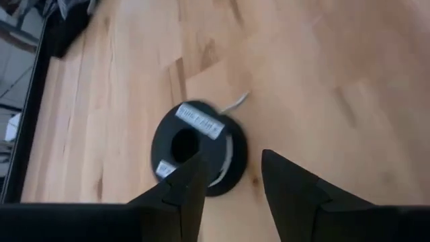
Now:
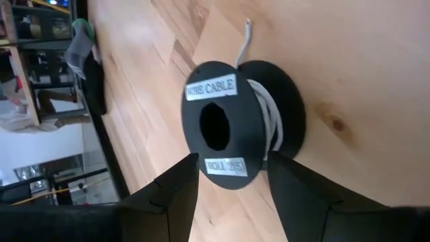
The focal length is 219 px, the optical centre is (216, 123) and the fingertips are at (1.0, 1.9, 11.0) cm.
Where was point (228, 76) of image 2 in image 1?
[218, 124]
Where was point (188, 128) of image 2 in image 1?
[161, 134]
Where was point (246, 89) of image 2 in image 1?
[222, 140]
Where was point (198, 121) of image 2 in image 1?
[173, 135]
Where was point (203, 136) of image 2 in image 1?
[171, 147]
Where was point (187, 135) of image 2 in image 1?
[156, 139]
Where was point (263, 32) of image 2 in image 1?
[246, 104]
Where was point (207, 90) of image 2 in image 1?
[196, 120]
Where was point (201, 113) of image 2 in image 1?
[179, 131]
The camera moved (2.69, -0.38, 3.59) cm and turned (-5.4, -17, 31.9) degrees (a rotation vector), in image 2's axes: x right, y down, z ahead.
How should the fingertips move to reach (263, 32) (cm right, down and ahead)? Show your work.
Same point in image 1: (246, 104)
Lens distortion: small
With the camera's turn undone = (246, 104) rotated by (5.4, 17, -31.9) degrees = (292, 48)
Shift in x = 292 - 263 = 29 px
Pixels from centre = 292 - 216 = 76 px
Depth = (focal length * move right - pixels from centre * move ahead) / shift = (219 * 2.69 - 76 * 3.59) / 29 = (589.11 - 272.84) / 29 = 316.27 / 29 = 10.9 cm
Right of the camera = (x - centre x) * depth / focal length = (263 - 216) * 10.9 / 219 = 2.3 cm
Down from the camera = (y - centre y) * depth / focal length = (32 - 123) * 10.9 / 219 = -4.5 cm
From the fingertips = (right, down, depth) - fingertips = (2.3, -4.5, 10.9) - (1.0, 1.9, 11.0) = (1.3, -6.4, -0.1) cm
Is that point where the fingertips would close? no
